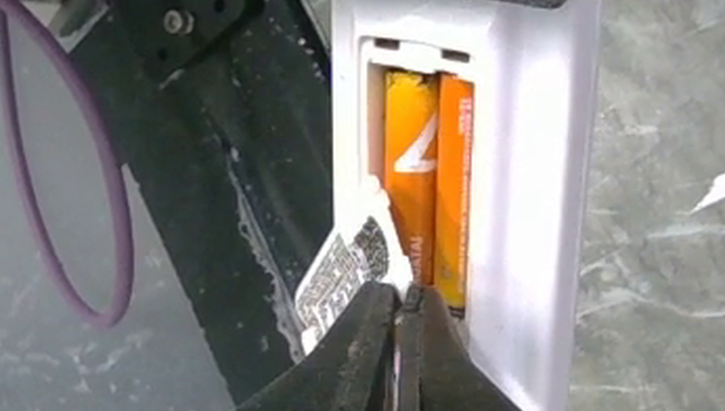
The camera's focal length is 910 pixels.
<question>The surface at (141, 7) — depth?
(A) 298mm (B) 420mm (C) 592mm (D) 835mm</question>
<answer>B</answer>
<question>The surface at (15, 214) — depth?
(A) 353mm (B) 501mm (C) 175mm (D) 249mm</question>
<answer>B</answer>
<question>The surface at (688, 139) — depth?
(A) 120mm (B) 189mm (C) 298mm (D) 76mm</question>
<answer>C</answer>
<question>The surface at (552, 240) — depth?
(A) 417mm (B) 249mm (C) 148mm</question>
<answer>C</answer>
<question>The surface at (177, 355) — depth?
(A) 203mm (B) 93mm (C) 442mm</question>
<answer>C</answer>
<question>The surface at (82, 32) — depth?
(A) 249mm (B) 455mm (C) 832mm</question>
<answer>B</answer>
